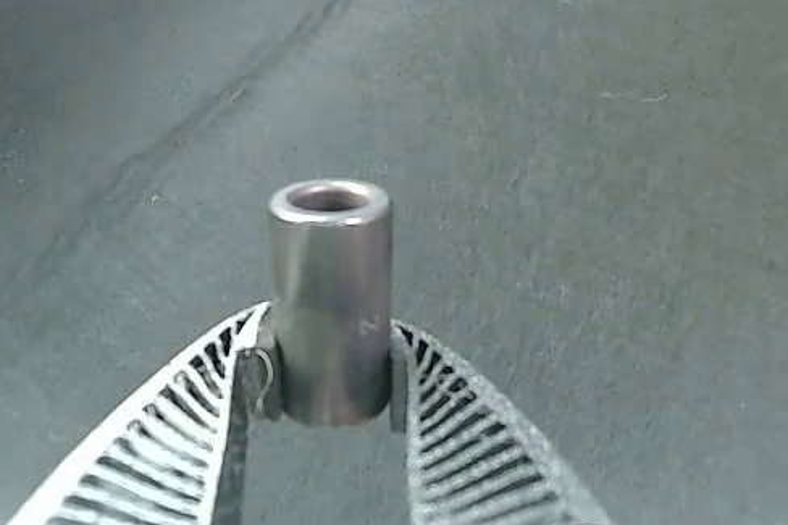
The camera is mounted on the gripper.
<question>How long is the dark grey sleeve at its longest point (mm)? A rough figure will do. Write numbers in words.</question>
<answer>forty-one millimetres</answer>
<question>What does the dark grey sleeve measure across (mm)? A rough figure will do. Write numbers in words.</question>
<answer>nineteen millimetres</answer>
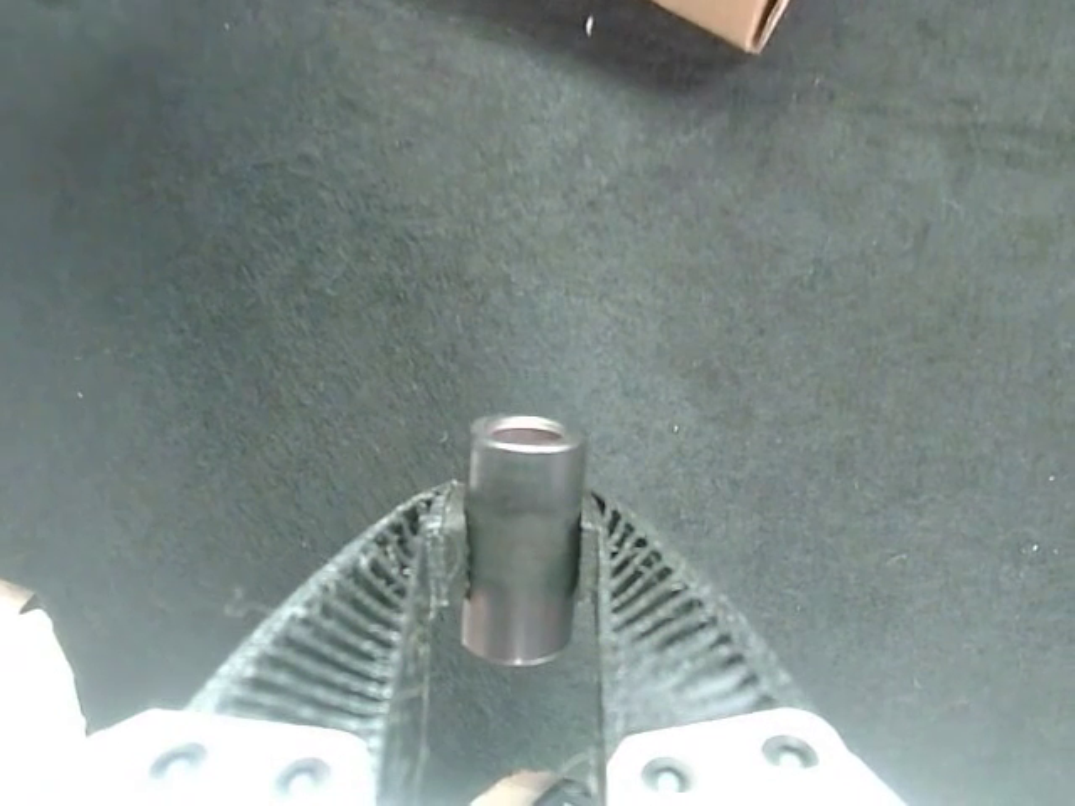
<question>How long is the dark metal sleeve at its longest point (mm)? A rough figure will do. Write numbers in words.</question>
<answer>forty-one millimetres</answer>
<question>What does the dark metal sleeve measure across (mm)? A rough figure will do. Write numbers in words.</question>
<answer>eighteen millimetres</answer>
